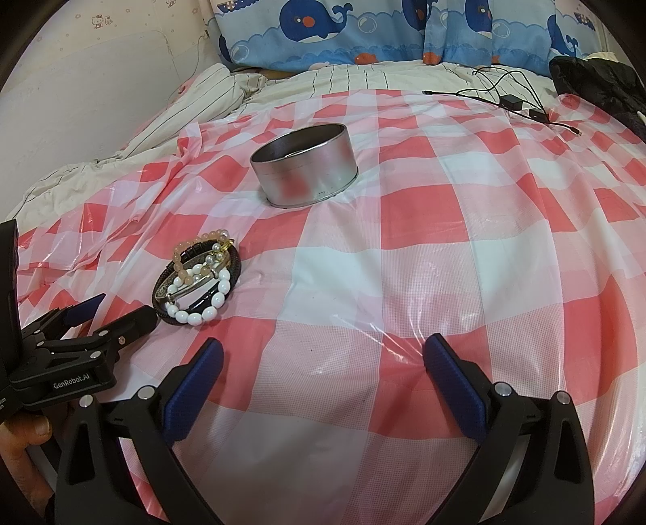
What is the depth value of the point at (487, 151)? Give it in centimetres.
Looks like 17.8 centimetres.
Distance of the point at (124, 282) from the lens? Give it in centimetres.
Around 17.4 centimetres.
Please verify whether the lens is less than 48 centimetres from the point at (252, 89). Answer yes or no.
No.
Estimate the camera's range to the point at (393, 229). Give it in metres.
That's 0.152 metres.
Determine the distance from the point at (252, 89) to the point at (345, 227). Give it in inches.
Approximately 36.4 inches.
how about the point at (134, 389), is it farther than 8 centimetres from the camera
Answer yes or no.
Yes.
